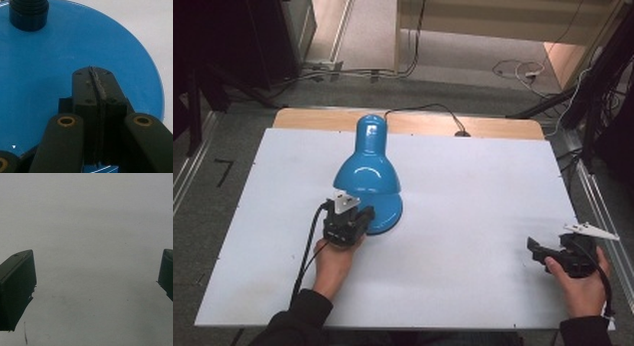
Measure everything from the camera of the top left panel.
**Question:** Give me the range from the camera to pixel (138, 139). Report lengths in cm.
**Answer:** Somewhere near 6.4 centimetres.

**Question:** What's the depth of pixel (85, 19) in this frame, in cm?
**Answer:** The depth is 15.1 centimetres.

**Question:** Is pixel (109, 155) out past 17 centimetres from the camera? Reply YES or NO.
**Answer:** NO

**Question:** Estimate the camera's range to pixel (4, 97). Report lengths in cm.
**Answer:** I'd estimate 10.6 centimetres.

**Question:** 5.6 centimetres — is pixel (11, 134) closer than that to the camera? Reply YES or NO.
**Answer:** NO

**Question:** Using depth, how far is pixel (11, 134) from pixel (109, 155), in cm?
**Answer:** 4.5 centimetres

